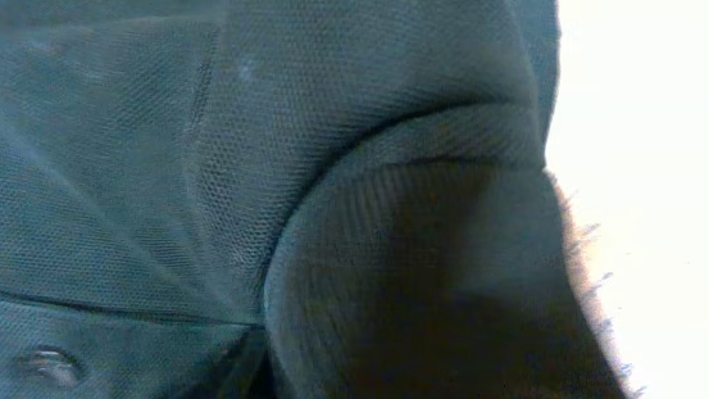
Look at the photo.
Question: What depth does the camera see point (531, 331) at? Answer in centimeters.
Answer: About 7.2 cm

Question: Depth of point (158, 375) from the viewer? Answer in centimeters.
Answer: About 12.4 cm

Question: Estimate how far from the lens point (381, 137) is. Answer in centimeters.
Answer: About 8.3 cm

Question: What's the distance to point (166, 184) from the camera position? Answer in centimeters.
Answer: About 11.5 cm

Question: Point (345, 322) — depth? Answer in centimeters.
Answer: About 7.5 cm

